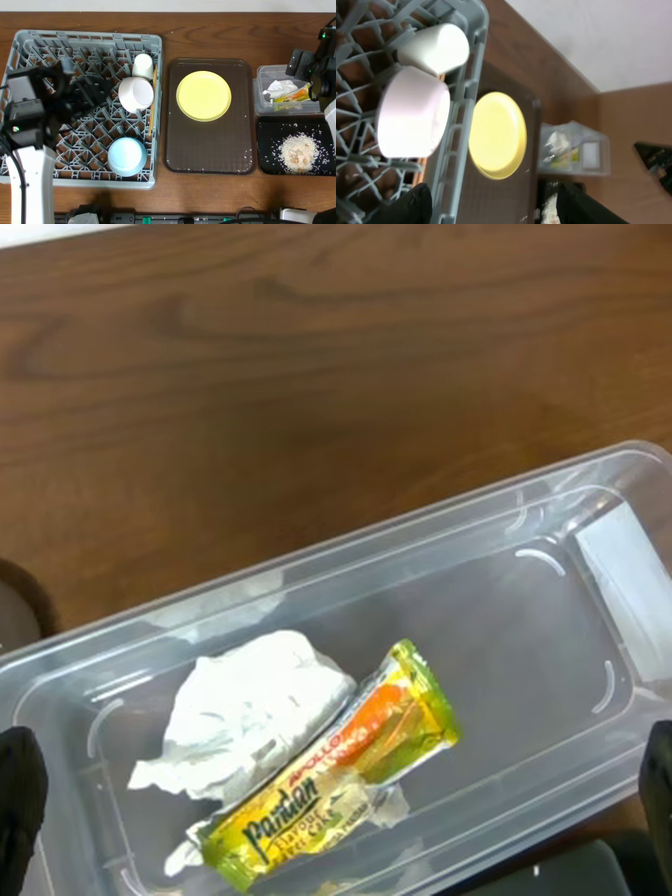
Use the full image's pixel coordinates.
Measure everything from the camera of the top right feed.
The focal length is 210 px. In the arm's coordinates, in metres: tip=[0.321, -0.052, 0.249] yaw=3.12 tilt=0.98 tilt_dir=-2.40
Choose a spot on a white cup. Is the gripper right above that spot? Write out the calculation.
White cup: pixel (412, 113)
Where the gripper would land: (343, 164)
Error right in the picture: about 0.033 m
Error up in the picture: about 0.057 m
Picture right, in the arm's axes = (cos(yaw), sin(yaw)) = (cos(3.12), sin(3.12)) = (-1.000, 0.022)
Picture up, in the arm's axes = (-sin(yaw), cos(yaw)) = (-0.022, -1.000)
Move = error right * picture right + error up * picture up = 0.033 * (-1.000, 0.022) + 0.057 * (-0.022, -1.000) = (-0.034, -0.056) m
New position = tip + move = (0.321, -0.052) + (-0.034, -0.056) = (0.287, -0.108) m
Length of the move = sqrt((-0.034)^2 + (-0.056)^2) = 0.066 m
Lined up (within 0.02 m)? 0.066 >= 0.02, so no
